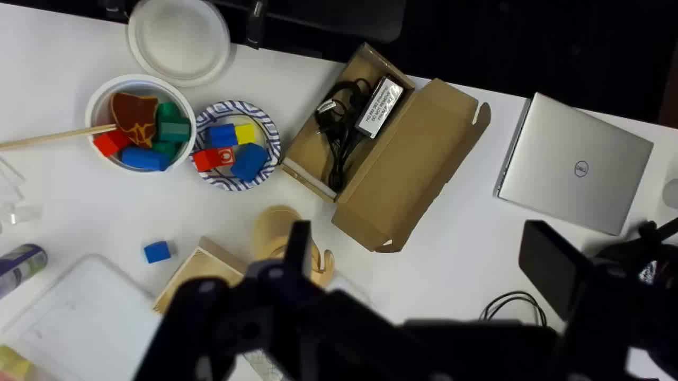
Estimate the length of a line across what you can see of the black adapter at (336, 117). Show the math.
True span ~ 9.7 cm
Edges: (318, 106), (365, 135)
Span in the image = sqrt((365 - 318)**2 + (135 - 106)**2) = 55 px
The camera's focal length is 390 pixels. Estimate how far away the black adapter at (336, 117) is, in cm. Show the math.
Depth = focal length * true span / span in the image = 390 * 9.7 / 55 = 68.8 cm
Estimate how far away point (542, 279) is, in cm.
14.4
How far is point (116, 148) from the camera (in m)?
0.574
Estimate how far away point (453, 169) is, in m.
0.697
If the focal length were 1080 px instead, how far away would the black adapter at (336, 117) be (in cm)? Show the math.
Depth = focal length * true span / span in the image = 1080 * 9.7 / 55 = 190.5 cm
